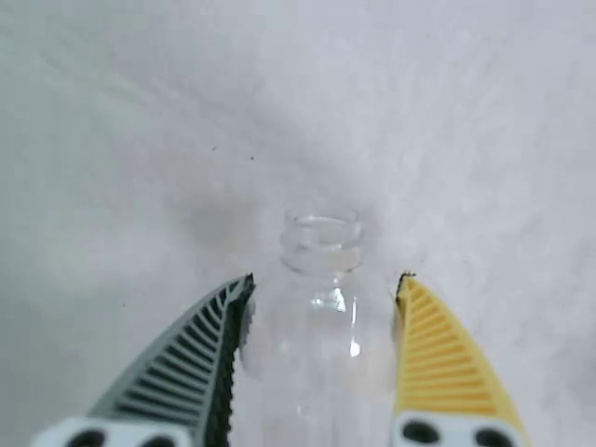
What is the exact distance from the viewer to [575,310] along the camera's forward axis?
0.14 meters

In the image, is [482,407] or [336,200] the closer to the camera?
[482,407]

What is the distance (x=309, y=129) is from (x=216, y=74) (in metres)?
0.03

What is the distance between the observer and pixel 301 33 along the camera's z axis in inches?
5.02

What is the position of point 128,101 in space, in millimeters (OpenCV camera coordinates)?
(-54, -39, 132)

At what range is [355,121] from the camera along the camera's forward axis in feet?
0.43

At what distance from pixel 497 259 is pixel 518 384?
45mm

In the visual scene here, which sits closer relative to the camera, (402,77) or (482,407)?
(482,407)

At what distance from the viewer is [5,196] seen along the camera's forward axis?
5.40 inches

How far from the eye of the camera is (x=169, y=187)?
0.14 m

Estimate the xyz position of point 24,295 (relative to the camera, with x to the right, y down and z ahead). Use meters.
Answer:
(-0.093, 0.023, 0.142)

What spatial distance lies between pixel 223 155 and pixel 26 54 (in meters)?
0.07

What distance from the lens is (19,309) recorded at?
0.470 feet

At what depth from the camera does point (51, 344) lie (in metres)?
0.14

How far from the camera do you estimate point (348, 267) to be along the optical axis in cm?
12.6

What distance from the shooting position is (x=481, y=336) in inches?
5.61

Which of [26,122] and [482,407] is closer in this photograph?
[482,407]

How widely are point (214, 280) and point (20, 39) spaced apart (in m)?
0.10

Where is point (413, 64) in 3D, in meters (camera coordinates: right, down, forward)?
(0.035, -0.049, 0.128)

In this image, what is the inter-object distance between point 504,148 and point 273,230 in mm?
77

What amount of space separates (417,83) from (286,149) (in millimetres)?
45
